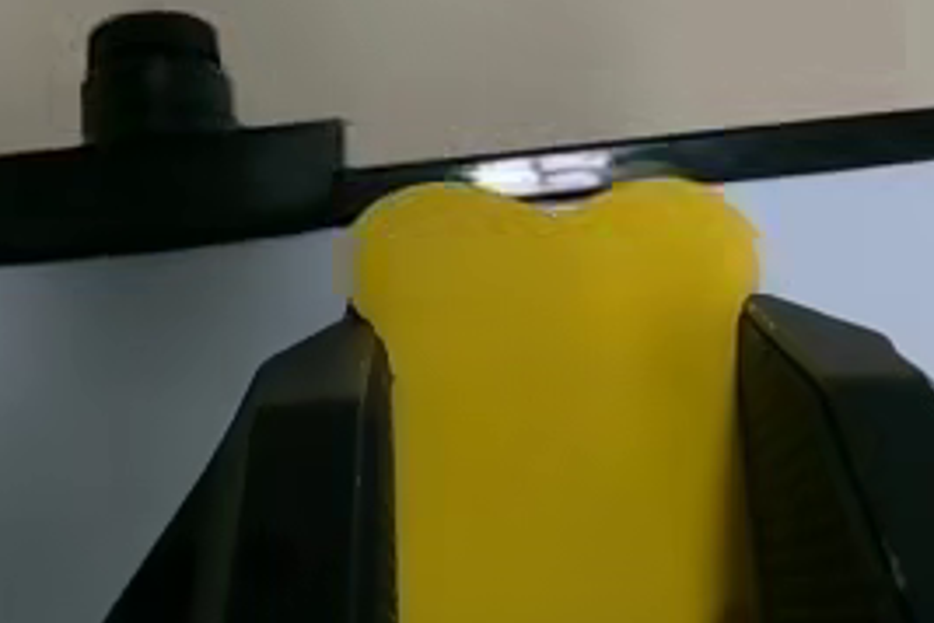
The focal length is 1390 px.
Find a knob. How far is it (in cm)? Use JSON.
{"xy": [155, 64], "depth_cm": 11.4}
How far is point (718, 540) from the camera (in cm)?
9.0
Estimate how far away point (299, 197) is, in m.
0.115
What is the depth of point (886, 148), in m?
0.122
